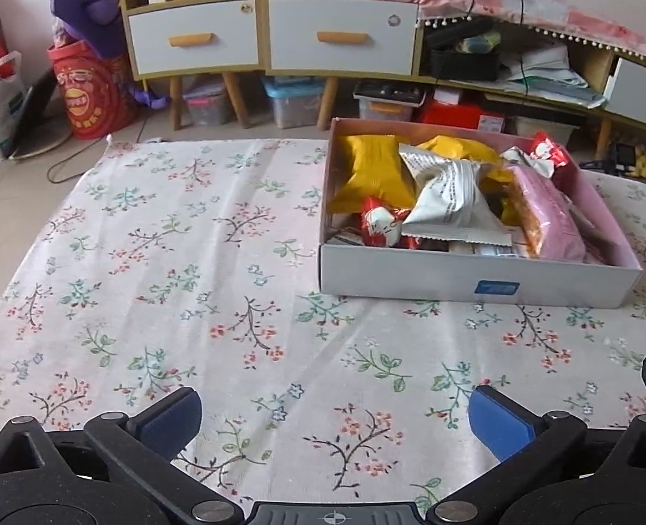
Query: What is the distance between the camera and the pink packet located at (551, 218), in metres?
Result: About 0.258 m.
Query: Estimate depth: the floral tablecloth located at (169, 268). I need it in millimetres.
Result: About 318 mm.
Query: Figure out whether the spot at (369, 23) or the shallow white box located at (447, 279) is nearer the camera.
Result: The shallow white box located at (447, 279).
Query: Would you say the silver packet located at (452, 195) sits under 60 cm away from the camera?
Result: Yes.
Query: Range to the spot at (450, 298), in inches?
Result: About 11.1 in.
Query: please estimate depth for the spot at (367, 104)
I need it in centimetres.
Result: About 107.9 cm.
